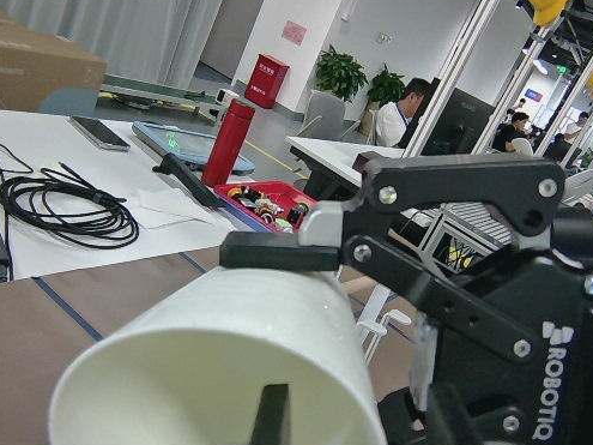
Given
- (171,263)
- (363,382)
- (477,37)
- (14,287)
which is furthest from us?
(477,37)

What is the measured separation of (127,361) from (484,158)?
126mm

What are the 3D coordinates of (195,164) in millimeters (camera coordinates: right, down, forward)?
(-252, -144, 1408)

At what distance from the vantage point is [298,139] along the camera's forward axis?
2292 millimetres

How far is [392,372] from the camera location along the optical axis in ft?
2.650

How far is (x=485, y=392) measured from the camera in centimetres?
17.7

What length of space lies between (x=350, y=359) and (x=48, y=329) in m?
0.545

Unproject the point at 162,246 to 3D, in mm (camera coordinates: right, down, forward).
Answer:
(-242, 43, 1019)

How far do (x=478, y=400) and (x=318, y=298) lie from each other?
6.5cm

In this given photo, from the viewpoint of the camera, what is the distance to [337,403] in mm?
166

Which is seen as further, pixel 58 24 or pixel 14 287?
pixel 58 24

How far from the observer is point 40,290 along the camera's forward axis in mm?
649

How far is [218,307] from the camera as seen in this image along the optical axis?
136mm

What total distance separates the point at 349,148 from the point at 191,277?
1781 mm

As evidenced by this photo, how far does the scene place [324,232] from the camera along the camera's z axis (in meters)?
0.172

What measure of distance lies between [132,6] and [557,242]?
423.4 cm

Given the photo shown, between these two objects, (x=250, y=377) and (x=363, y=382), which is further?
(x=250, y=377)

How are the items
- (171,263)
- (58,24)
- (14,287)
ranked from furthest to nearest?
(58,24)
(171,263)
(14,287)

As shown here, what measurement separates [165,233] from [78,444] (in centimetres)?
93.9

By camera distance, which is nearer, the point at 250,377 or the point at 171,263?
the point at 250,377

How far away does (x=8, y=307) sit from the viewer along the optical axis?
0.604 meters

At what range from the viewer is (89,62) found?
119.80 inches

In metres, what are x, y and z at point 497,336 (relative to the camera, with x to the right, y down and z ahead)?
(0.062, 0.035, 0.168)
